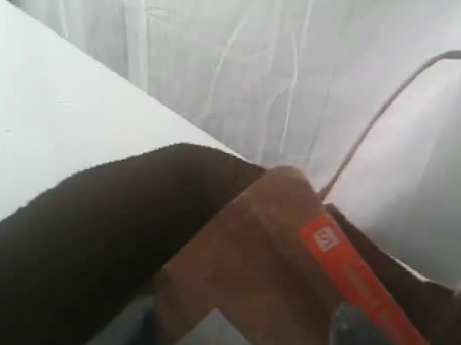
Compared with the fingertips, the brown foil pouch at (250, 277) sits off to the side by 2 mm to the right.
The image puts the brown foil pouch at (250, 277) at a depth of 198 mm.
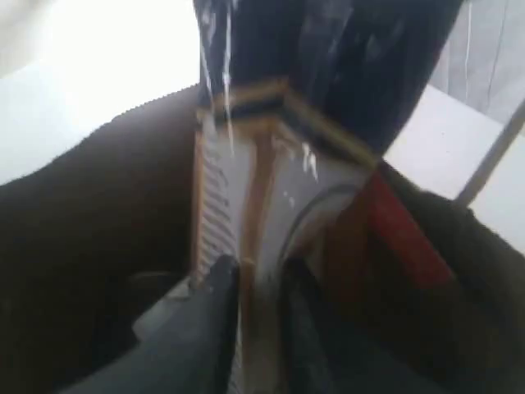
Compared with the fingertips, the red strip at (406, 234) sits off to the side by 48 mm to the right.
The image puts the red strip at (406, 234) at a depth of 131 mm.
